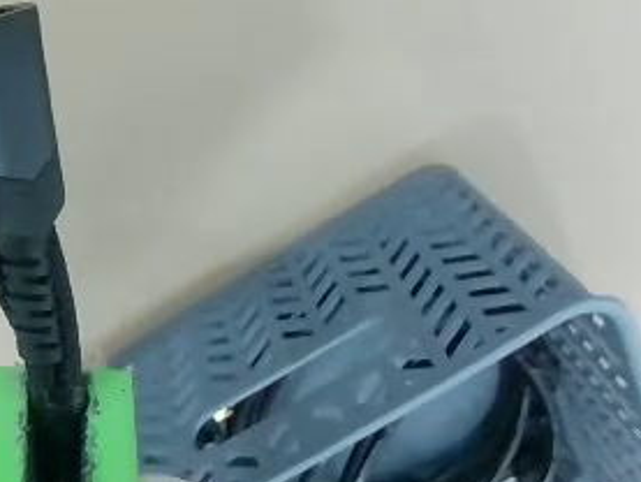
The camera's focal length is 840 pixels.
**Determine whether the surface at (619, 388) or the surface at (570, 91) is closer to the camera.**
Pretty sure it's the surface at (619, 388).

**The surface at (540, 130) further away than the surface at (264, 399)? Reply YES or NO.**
YES.

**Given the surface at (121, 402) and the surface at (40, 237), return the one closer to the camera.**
The surface at (40, 237) is closest.

